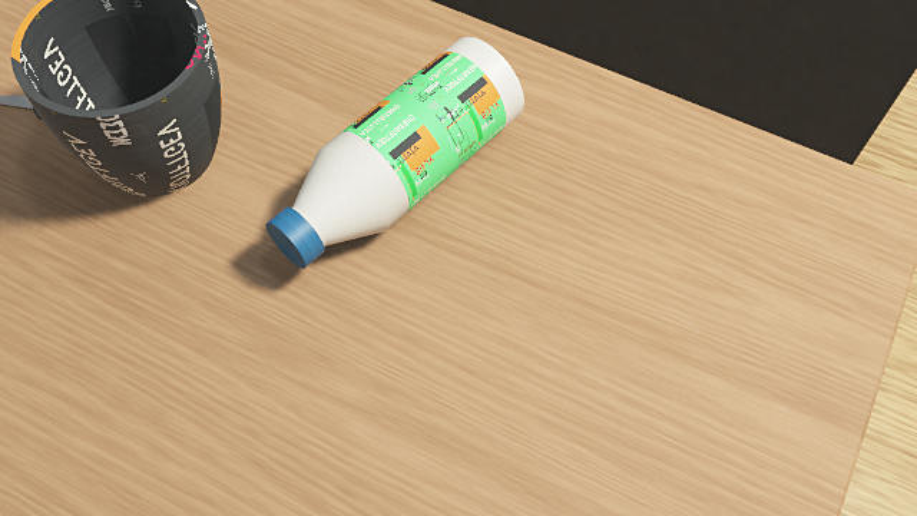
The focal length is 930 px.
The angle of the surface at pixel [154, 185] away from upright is 17 deg.
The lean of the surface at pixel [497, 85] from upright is 49 deg.
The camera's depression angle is 61 deg.
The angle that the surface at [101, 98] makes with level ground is 75 deg.
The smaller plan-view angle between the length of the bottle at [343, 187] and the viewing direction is 42 deg.
